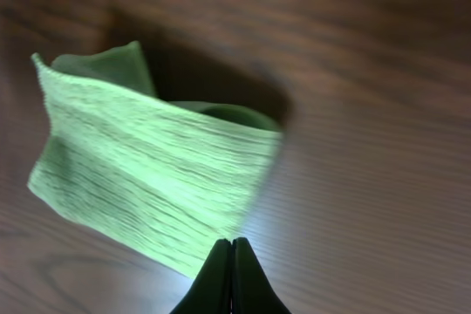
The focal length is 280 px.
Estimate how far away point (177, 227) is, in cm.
19.5
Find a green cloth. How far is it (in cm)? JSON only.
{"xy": [150, 170], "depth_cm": 18.2}
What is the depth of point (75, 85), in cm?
16.4
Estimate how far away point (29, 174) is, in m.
0.26
